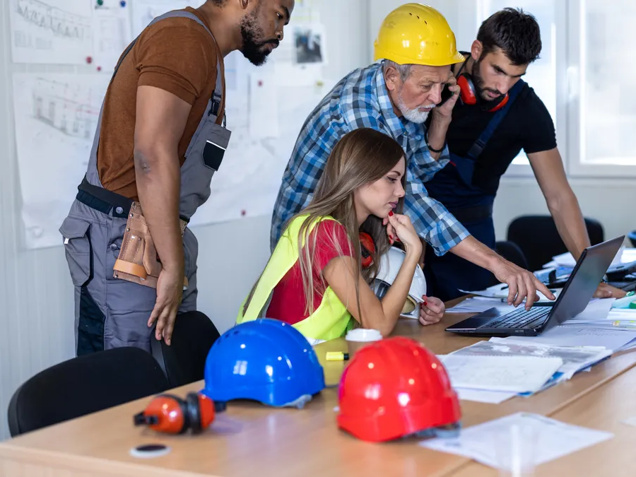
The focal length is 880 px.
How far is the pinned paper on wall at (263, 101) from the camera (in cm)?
406.6
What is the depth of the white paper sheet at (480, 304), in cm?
256.1
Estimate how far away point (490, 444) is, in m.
1.32
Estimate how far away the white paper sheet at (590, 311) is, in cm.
230.7
